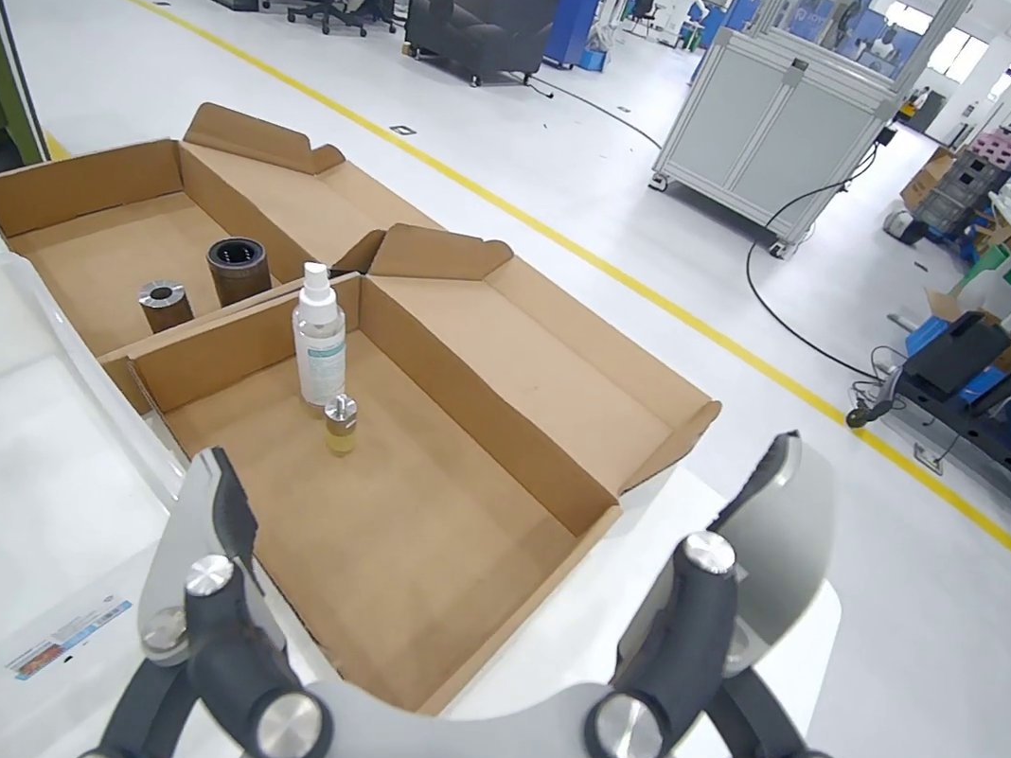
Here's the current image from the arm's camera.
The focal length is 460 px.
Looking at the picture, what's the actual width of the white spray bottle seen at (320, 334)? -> I'd put it at 3.9 centimetres.
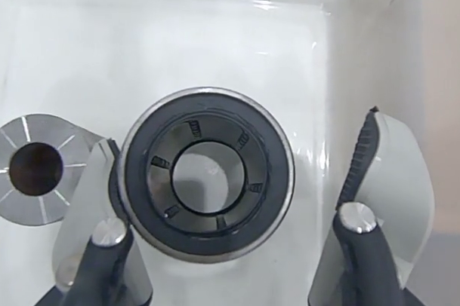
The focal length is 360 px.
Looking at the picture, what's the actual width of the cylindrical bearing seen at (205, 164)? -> I'd put it at 5.0 centimetres.
